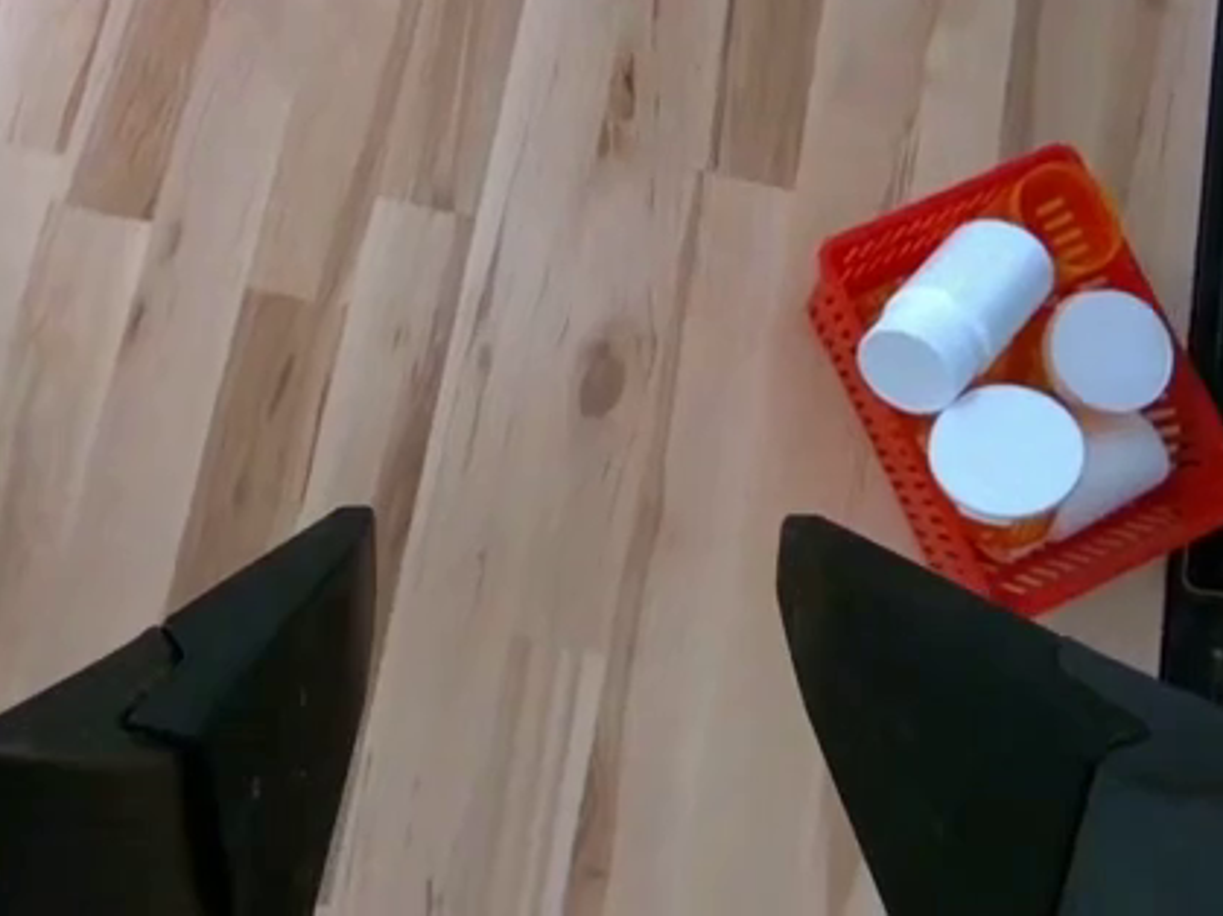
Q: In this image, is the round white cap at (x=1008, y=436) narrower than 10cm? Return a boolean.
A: True
